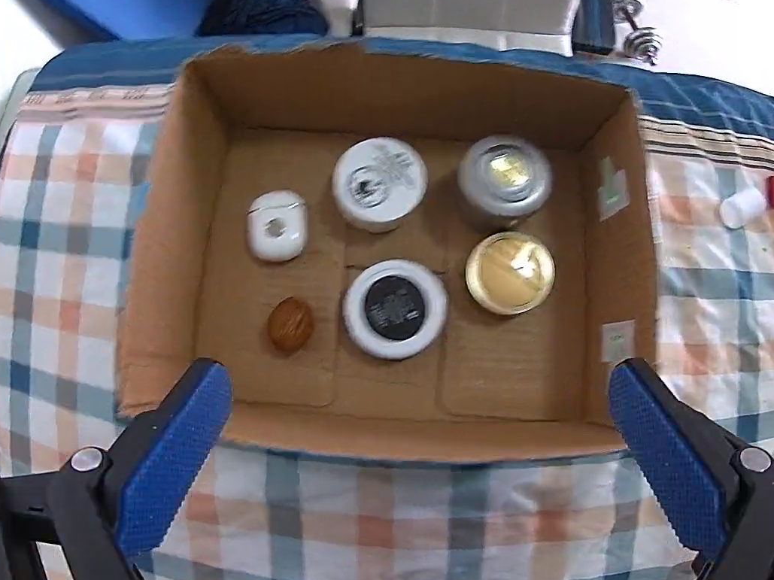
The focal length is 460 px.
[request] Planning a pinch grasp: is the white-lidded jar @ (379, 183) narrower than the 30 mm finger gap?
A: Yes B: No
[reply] B
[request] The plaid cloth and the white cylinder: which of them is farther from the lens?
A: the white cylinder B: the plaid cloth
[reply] A
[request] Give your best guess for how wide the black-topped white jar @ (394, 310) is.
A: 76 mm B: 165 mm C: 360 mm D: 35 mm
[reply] A
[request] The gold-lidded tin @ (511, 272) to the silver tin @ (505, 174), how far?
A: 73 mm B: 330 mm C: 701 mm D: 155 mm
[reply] A
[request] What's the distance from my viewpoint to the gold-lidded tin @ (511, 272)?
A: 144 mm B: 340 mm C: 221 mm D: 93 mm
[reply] B
